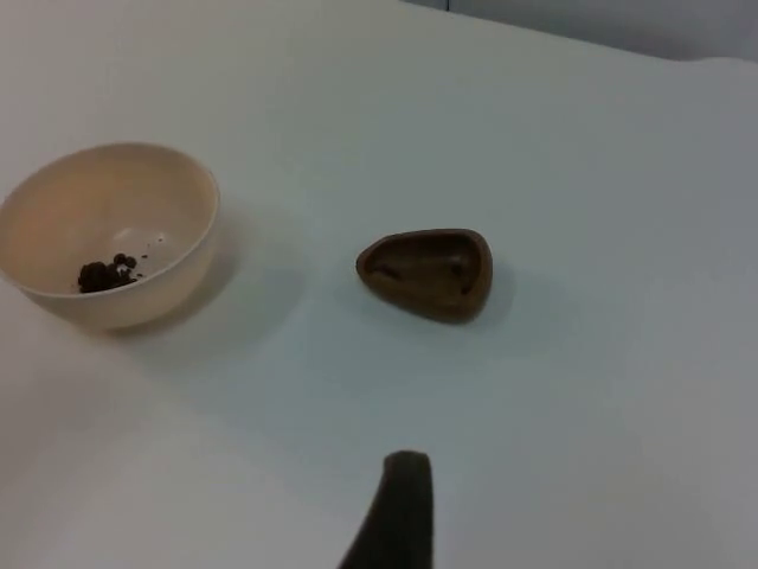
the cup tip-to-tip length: 0.092 meters
